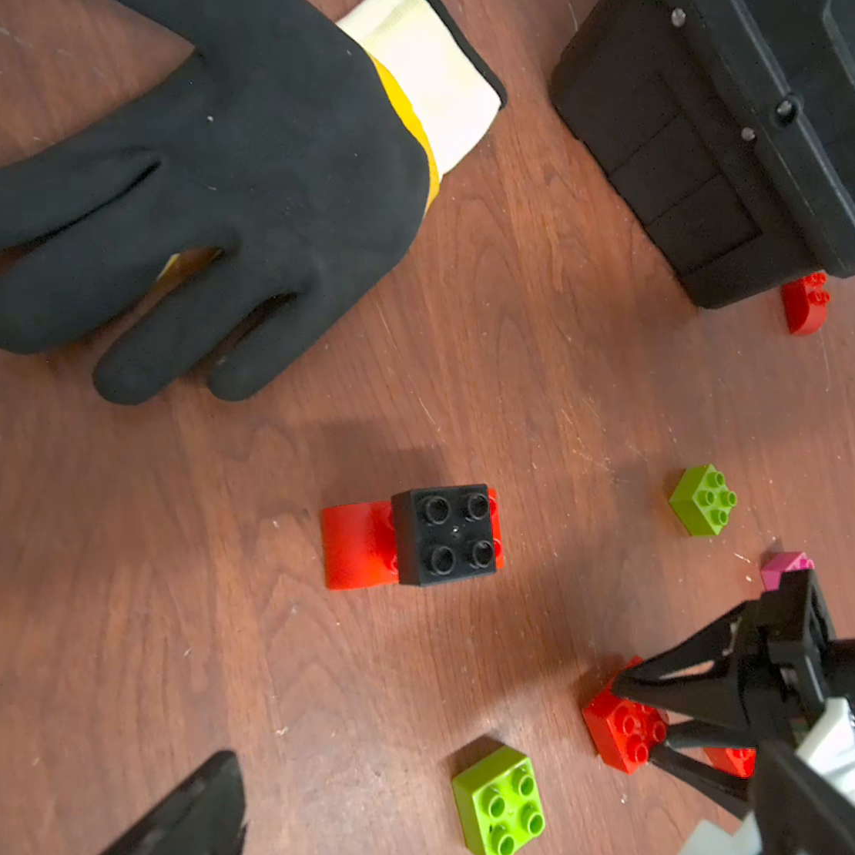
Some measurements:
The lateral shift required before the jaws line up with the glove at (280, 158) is 9.2 centimetres to the left.
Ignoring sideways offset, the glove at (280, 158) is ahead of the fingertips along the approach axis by 18.3 centimetres.
